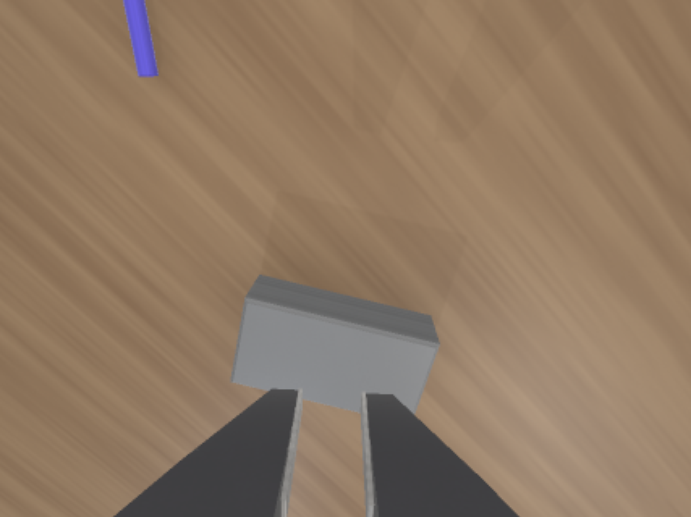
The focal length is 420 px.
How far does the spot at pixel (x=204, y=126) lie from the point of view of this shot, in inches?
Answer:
4.6 in
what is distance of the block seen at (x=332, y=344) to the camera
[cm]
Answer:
11.8 cm
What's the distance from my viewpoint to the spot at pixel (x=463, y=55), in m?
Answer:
0.109 m
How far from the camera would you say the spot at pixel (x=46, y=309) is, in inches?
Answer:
5.5 in
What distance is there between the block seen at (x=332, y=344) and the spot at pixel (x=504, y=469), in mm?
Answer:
88 mm
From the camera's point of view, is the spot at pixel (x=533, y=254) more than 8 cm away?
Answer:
yes
